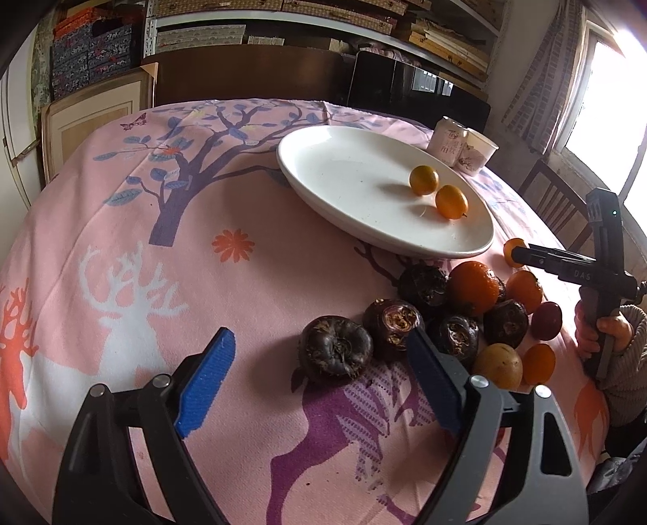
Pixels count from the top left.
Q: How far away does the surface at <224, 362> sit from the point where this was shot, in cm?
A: The surface at <224, 362> sits about 10 cm away.
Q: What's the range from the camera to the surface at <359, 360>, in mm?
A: Roughly 123 mm.
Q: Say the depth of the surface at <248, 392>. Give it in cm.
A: About 12 cm from the camera.
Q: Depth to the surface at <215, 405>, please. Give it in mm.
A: The camera is 109 mm from the surface at <215, 405>.
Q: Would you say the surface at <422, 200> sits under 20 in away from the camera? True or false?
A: true
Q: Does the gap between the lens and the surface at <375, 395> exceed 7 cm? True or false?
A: true
